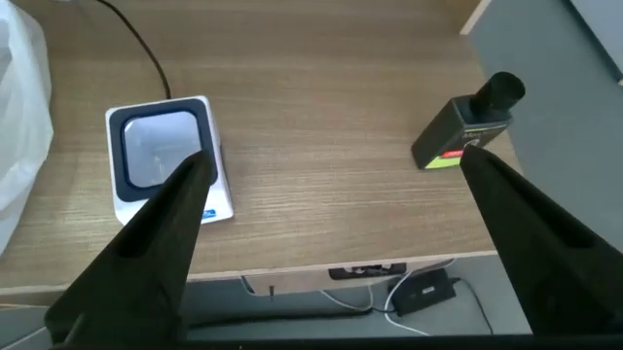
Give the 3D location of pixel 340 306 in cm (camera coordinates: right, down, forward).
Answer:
(9.3, 41.1, 96.7)

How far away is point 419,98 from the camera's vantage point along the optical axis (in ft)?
1.435

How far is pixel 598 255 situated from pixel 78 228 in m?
0.382

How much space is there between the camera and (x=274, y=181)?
0.360 metres

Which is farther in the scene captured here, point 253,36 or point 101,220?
point 253,36

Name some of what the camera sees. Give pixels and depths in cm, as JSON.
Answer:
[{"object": "dark bottle", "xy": [467, 131], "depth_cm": 31.0}, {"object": "scanner", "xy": [160, 155], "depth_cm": 29.3}]

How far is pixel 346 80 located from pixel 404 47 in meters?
0.120

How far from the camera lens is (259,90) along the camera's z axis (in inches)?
16.22

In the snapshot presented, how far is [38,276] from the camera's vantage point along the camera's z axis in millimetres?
290

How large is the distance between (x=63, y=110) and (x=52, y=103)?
1.7cm

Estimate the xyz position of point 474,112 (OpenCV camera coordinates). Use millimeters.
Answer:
(158, -58, 303)

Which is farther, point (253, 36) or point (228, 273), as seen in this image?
point (253, 36)

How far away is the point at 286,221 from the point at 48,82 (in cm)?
30.4

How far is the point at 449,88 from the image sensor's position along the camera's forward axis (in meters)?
0.452

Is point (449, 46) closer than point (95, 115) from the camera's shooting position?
No

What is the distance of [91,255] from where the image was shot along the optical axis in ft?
0.996

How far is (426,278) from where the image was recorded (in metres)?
1.002

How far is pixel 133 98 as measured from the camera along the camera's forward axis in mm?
384
